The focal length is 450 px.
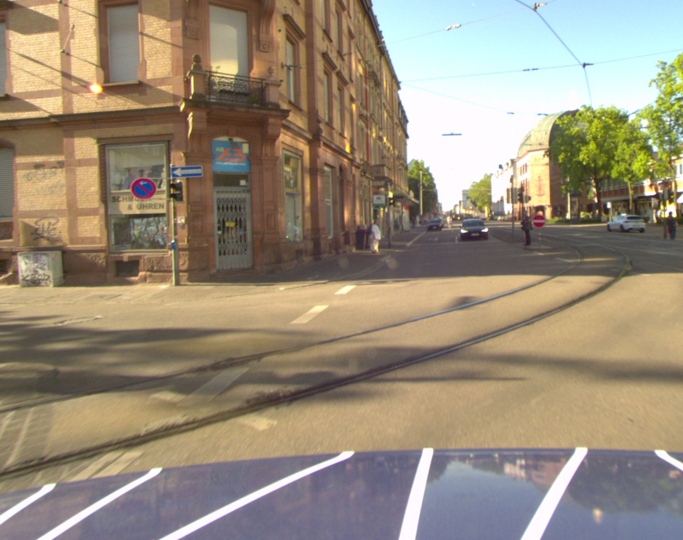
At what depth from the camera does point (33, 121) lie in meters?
15.0

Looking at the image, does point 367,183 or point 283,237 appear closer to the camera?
point 283,237

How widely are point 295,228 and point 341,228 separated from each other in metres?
4.42

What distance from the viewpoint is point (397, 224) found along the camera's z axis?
43595 mm

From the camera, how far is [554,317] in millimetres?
10189

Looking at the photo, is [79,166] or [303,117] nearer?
[79,166]

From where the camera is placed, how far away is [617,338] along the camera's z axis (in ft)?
26.2

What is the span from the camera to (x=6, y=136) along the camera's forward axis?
15.4 meters

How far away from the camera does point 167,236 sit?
541 inches

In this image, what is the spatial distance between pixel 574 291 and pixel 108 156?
48.0 feet

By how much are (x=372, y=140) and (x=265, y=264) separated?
1890cm

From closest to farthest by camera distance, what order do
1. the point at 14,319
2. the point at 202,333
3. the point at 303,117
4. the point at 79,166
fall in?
the point at 202,333
the point at 14,319
the point at 79,166
the point at 303,117

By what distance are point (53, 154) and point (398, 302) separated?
11684mm

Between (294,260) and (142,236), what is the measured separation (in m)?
4.35

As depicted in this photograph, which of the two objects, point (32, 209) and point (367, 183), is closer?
point (32, 209)

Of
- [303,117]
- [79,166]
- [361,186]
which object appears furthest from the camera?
[361,186]

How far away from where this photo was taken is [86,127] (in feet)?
46.5

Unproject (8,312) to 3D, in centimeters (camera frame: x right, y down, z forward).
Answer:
(-794, 92, 1318)

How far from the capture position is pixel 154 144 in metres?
13.6

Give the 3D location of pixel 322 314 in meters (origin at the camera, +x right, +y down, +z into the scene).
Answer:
(-0.26, 0.80, 8.86)

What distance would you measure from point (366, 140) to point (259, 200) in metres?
16.7

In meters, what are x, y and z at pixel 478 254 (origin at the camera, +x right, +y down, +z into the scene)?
(9.27, -0.99, 29.09)

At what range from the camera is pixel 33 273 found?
15.0 m
